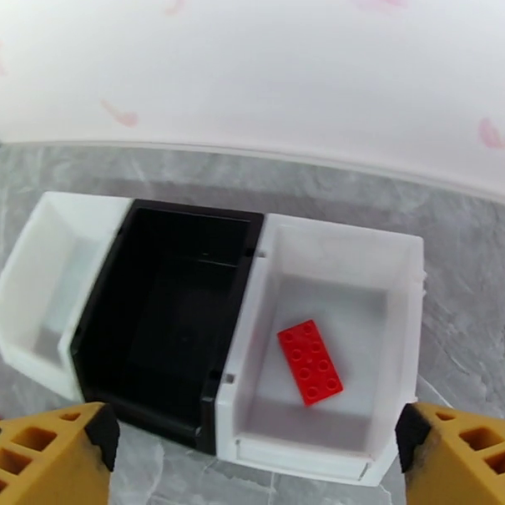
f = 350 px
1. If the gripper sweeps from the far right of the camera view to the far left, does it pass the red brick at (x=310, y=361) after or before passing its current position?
Before.
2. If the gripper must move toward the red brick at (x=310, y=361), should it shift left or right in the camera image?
Right.
